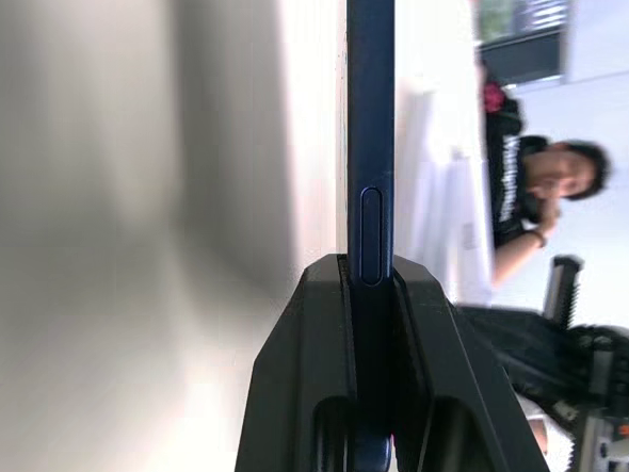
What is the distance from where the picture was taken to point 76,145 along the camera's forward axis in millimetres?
92

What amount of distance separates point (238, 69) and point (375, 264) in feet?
0.303

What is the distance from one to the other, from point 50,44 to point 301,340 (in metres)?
0.080

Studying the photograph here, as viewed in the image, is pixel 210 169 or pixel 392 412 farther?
pixel 210 169

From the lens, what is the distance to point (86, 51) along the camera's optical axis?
0.092m

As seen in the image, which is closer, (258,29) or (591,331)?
(258,29)

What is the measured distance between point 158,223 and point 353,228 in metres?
0.057

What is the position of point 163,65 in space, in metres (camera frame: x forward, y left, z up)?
(0.110, 0.039, 0.045)

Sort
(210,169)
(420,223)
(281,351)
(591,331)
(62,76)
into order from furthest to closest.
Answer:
(420,223)
(591,331)
(210,169)
(62,76)
(281,351)

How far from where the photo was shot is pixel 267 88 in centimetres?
15.0

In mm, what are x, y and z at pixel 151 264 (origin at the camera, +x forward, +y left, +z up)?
(107, 41, -7)

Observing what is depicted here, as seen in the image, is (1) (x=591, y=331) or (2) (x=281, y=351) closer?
(2) (x=281, y=351)

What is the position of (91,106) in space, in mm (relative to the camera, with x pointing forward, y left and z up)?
(95, 50, 29)

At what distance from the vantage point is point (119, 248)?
0.099 meters

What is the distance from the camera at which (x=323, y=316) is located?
0.226ft

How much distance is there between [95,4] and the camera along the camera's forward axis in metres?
0.093

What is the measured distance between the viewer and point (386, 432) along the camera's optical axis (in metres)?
0.075

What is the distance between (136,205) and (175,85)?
3.5 centimetres

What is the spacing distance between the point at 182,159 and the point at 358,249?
0.064 metres

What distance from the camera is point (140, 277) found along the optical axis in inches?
4.08

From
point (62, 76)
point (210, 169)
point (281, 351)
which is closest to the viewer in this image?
point (281, 351)

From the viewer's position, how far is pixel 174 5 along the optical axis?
11.4 centimetres
